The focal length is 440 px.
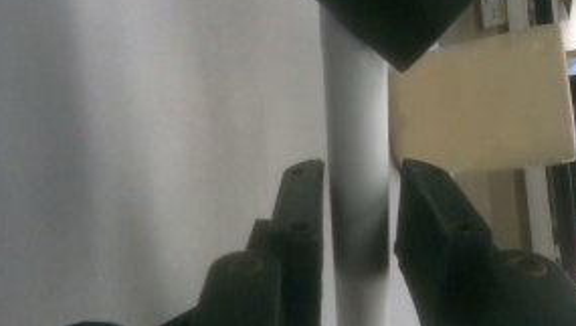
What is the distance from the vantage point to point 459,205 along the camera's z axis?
0.08 meters

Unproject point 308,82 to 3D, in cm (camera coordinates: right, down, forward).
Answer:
(1.0, -3.8, 20.9)

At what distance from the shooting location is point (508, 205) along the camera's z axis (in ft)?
5.03

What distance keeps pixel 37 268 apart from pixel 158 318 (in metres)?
0.04

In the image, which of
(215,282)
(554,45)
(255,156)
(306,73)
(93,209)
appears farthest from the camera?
(554,45)

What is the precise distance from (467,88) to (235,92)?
16.7 cm

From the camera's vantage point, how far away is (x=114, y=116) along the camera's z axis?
0.382 feet

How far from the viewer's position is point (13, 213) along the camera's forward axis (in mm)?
94

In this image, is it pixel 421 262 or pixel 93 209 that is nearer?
pixel 421 262

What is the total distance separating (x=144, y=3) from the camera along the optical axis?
0.422 feet

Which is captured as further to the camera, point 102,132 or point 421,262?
point 102,132

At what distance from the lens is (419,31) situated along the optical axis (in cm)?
6.5

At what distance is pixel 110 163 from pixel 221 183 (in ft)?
0.14

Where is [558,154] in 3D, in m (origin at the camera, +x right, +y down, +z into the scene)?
(0.159, -0.005, 0.245)

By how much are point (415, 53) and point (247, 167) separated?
0.10 m

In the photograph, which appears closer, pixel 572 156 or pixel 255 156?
pixel 255 156

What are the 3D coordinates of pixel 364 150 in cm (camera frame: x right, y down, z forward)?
(1.3, -0.2, 7.5)

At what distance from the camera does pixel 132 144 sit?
0.12 meters

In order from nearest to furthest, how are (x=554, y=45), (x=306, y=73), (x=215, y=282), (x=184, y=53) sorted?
(x=215, y=282) < (x=184, y=53) < (x=306, y=73) < (x=554, y=45)

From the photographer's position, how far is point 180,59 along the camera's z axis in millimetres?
139

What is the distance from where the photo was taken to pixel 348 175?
0.253ft

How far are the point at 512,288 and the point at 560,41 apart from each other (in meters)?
0.23

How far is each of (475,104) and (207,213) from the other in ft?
0.63
